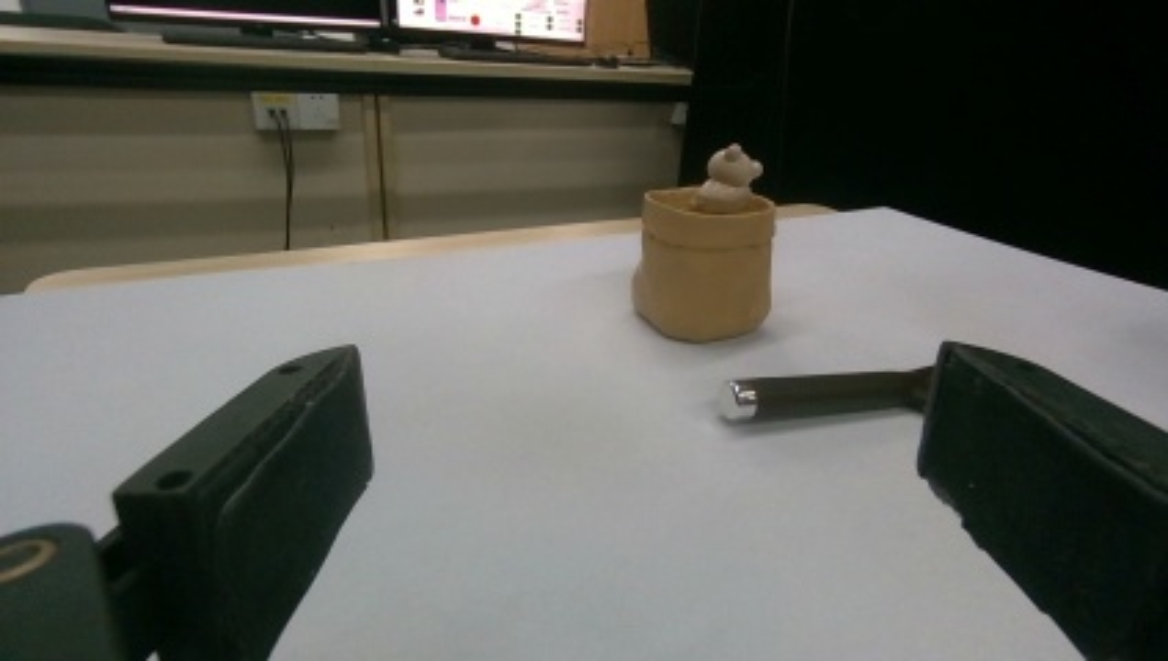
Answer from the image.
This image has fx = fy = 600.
**Question:** Could you tell me the width of the pot seen at column 706, row 263?
Options: 0.9in | 2.0in | 3.0in | 1.4in
**Answer:** 3.0in

